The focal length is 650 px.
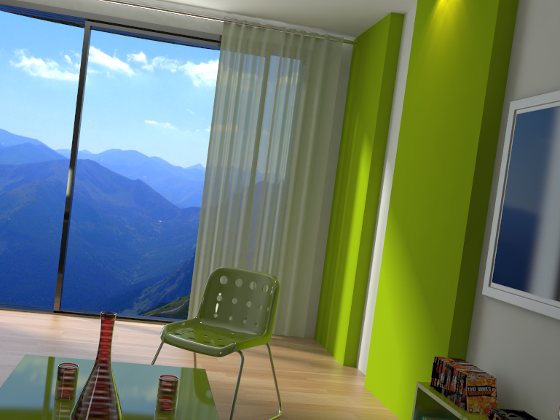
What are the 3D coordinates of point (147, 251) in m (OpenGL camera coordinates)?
(-2.38, -0.74, -11.50)

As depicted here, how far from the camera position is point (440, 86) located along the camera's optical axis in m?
3.78

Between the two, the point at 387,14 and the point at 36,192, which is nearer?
the point at 387,14

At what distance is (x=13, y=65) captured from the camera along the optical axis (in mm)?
10718

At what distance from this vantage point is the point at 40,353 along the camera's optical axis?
4.09 metres

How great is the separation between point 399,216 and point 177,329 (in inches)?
63.5

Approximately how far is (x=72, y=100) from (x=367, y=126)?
24.7ft

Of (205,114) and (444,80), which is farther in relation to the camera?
(205,114)

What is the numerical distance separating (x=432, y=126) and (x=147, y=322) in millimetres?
2949

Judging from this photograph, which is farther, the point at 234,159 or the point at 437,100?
the point at 234,159

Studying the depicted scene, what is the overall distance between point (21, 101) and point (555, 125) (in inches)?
388

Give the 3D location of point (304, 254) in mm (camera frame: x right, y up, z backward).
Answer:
(205, -379, -5538)

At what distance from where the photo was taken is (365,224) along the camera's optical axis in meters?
4.83

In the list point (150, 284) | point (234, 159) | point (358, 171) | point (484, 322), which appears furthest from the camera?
point (150, 284)

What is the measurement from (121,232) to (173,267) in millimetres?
1109

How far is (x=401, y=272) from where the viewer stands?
3979 millimetres

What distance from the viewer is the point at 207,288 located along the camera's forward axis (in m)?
3.65

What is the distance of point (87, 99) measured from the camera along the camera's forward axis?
11.2 m

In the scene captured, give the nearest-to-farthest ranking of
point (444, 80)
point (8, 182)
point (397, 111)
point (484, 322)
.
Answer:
point (484, 322) → point (444, 80) → point (397, 111) → point (8, 182)

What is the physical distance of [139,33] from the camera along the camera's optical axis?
5.37 m

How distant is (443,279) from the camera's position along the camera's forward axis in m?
3.41

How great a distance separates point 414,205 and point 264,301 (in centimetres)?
111

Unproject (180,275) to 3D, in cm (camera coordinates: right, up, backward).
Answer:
(-179, -119, -1158)
